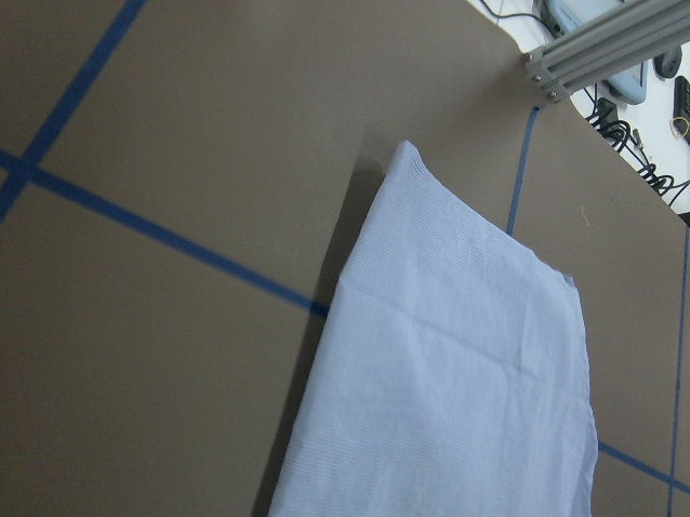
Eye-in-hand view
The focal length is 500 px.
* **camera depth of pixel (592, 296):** 0.605 m.
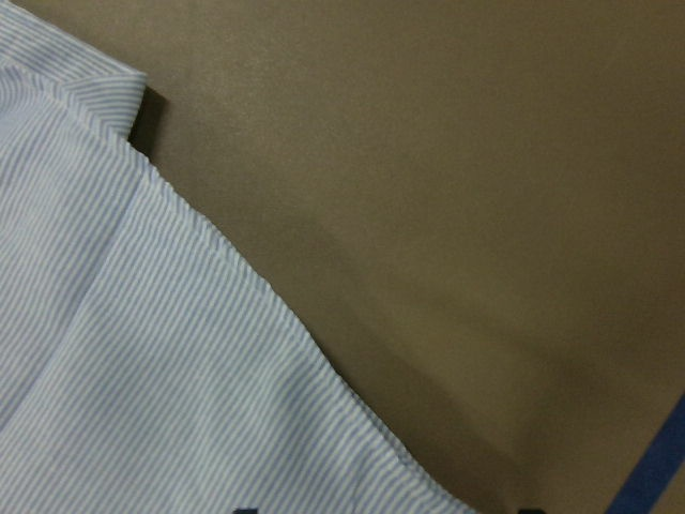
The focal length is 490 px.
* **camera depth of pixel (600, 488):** 0.149 m.
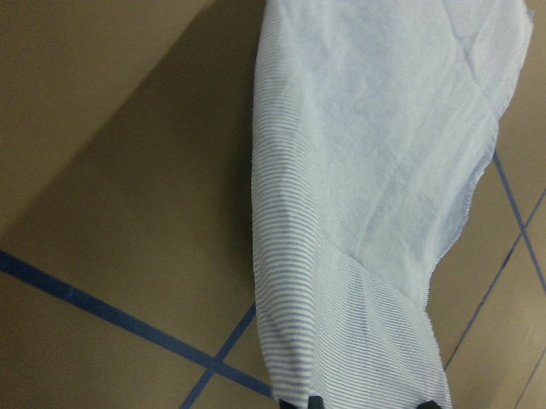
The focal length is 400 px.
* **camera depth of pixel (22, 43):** 0.210 m.
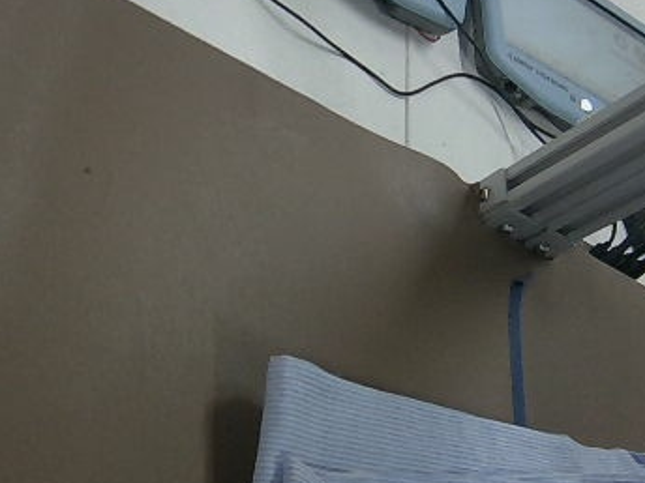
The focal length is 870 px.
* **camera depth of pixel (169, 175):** 0.417 m.
